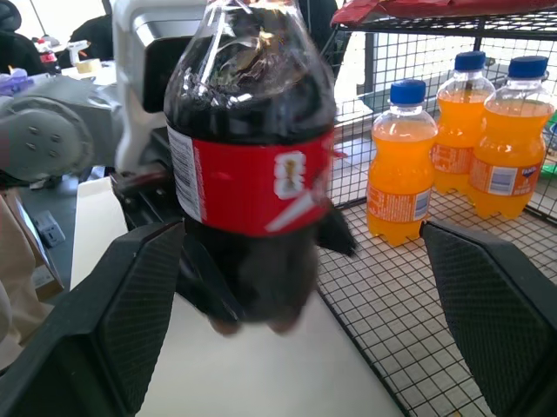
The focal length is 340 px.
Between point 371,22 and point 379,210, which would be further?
point 379,210

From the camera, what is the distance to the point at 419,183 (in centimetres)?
32.3

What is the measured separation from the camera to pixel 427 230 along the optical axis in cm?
10.0

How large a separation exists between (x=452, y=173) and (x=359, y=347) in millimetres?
251

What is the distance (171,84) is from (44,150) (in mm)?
165

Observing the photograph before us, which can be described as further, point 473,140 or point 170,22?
point 473,140

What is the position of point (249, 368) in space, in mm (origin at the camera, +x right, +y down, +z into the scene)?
(-20, 127, 268)

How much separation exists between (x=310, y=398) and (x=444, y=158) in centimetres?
30.8

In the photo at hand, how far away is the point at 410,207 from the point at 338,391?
7.10 inches

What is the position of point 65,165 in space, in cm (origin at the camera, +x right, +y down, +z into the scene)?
(-14.6, -2.9, 23.9)

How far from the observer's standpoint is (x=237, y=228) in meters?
0.122

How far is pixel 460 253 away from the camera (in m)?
0.082

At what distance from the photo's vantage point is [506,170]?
0.343 m

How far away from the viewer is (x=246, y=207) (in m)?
0.117

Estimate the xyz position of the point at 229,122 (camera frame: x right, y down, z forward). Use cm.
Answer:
(-1.4, -2.6, 10.5)

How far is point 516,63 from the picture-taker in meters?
0.311

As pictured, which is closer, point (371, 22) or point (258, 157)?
point (258, 157)

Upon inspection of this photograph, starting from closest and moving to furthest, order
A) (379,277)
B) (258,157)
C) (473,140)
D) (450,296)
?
1. (450,296)
2. (258,157)
3. (379,277)
4. (473,140)

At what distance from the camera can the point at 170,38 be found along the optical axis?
13.3cm

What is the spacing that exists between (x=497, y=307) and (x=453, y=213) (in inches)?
14.55

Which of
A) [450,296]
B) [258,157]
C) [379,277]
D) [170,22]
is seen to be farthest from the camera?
[379,277]

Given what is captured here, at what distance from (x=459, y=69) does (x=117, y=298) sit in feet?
1.365

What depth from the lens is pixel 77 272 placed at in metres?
0.378
